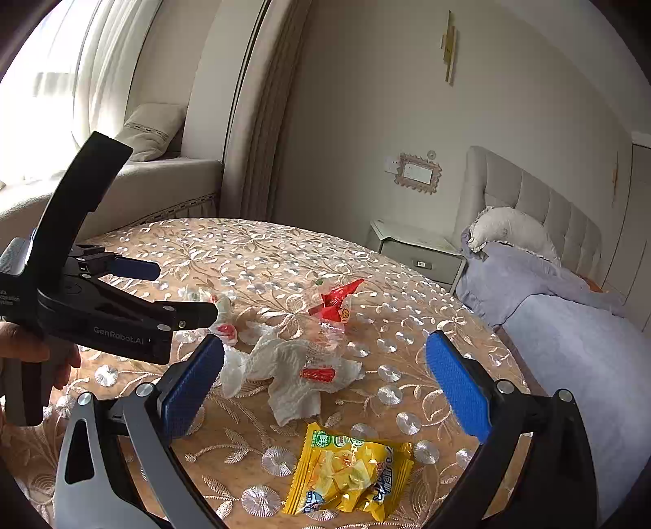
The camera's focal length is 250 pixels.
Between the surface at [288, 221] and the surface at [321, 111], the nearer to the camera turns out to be the surface at [321, 111].
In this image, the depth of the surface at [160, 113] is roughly 0.82 metres.
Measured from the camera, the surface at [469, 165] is 1.22 metres away.
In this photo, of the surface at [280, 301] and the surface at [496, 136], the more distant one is the surface at [496, 136].
